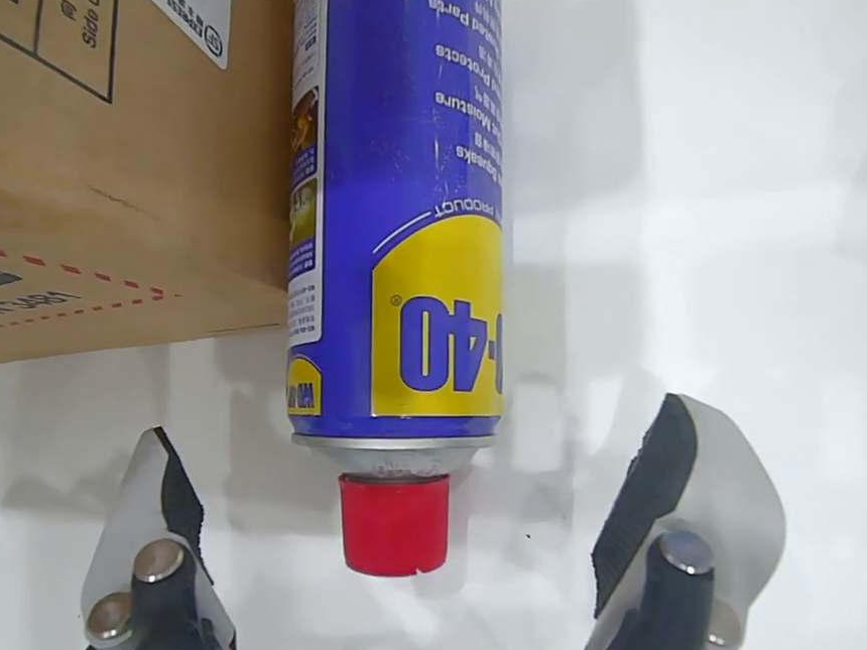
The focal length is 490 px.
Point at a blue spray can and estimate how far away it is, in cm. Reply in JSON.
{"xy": [396, 191], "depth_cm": 11.8}
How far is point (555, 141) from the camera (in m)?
0.177
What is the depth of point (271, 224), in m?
0.137
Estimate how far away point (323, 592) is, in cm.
19.8
